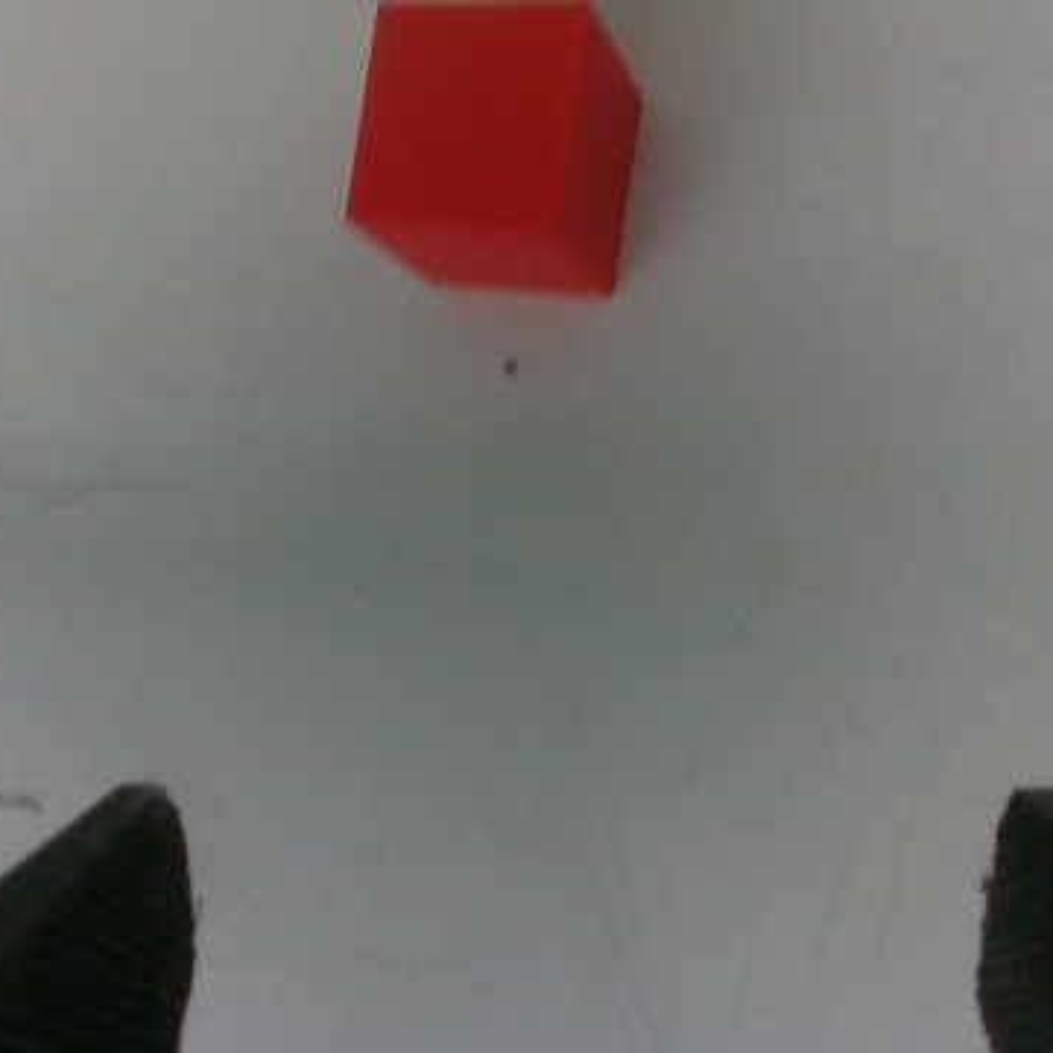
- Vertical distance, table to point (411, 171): 2.1 inches
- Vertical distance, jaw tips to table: 7.7 inches
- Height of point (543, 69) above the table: 2.0 inches
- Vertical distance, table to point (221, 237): 0.0 inches
